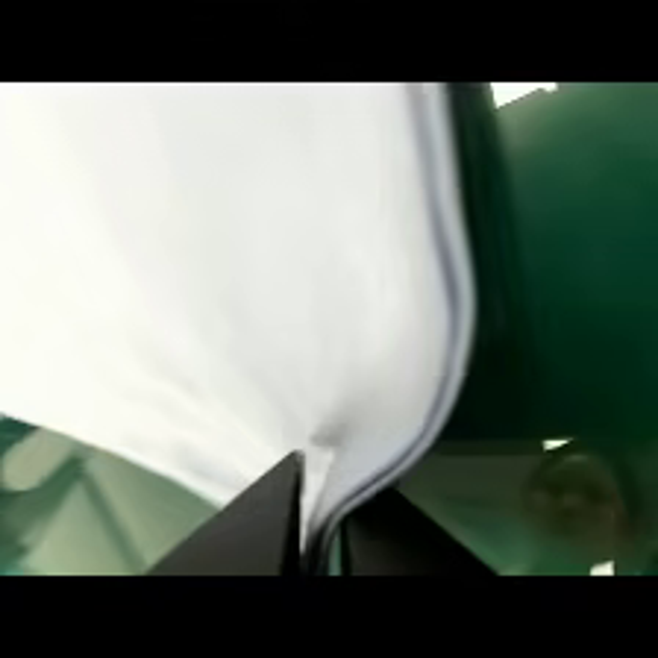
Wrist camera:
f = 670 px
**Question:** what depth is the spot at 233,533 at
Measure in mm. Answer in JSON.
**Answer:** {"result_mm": 119}

